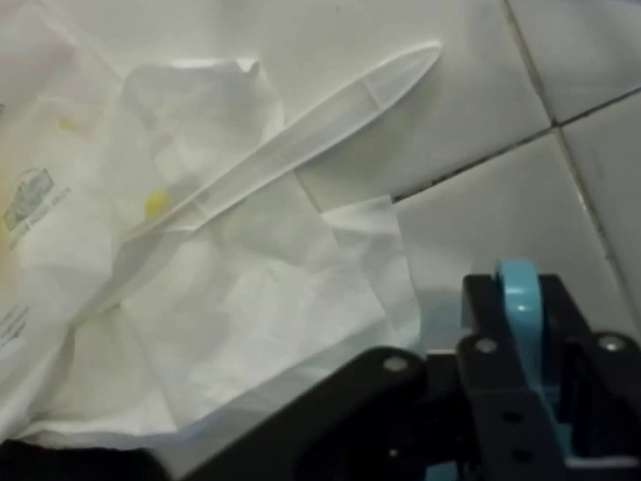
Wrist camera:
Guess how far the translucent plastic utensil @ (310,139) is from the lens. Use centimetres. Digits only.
18.1
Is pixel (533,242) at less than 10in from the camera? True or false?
True.
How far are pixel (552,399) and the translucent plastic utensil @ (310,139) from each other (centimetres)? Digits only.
9.4
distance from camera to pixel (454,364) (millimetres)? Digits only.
128
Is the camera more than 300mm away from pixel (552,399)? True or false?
False.
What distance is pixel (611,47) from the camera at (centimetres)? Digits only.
15.6
